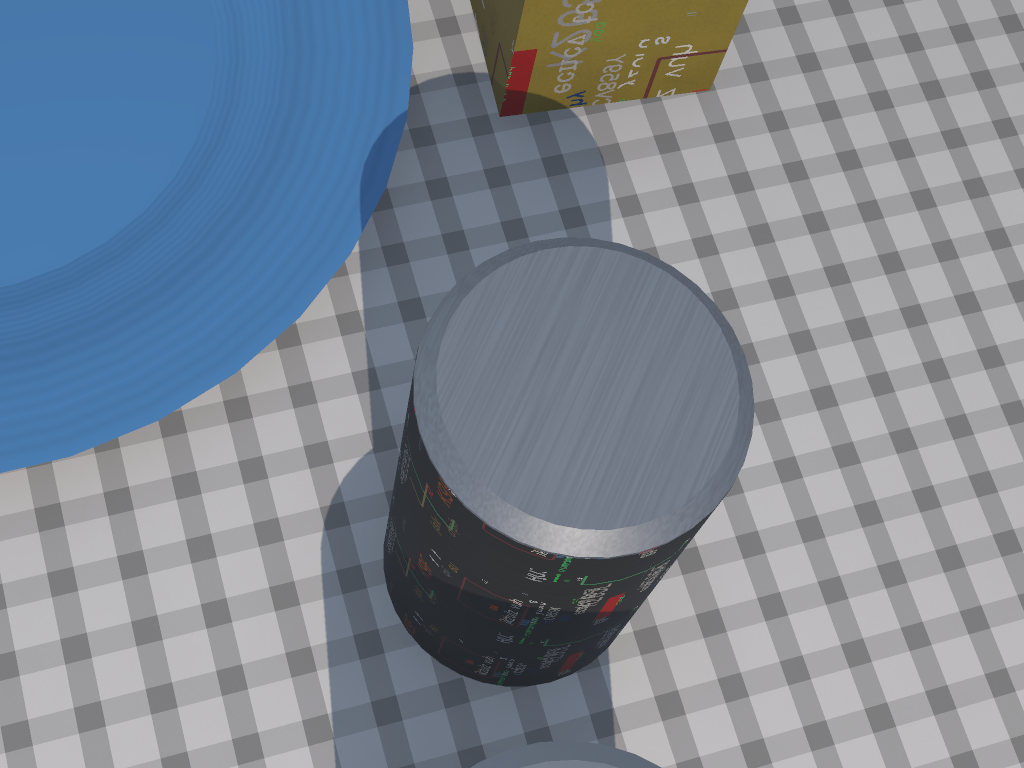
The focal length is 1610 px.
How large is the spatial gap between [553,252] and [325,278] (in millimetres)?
124

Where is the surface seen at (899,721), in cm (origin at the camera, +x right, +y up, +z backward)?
(9.9, -8.6, -41.3)

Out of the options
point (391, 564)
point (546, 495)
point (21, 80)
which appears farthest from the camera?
point (21, 80)

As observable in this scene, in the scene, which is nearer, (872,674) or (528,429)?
(528,429)

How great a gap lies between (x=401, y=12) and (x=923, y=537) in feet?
0.675

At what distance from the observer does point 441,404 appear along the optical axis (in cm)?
29.9

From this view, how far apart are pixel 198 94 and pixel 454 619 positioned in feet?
0.589

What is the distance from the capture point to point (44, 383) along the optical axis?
407 mm

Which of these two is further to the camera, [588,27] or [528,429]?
[588,27]

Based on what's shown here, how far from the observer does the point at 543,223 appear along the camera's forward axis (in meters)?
0.456

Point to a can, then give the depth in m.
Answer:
[558,455], 0.298 m

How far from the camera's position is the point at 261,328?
0.417 meters

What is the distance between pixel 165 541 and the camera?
40.7 centimetres

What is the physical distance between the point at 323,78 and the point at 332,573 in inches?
5.51

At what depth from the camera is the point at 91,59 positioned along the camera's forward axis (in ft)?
1.487

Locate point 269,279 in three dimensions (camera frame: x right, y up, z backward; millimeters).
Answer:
(-64, 27, -424)

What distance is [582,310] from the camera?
1.018 feet

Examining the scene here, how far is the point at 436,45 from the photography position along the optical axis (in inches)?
18.66
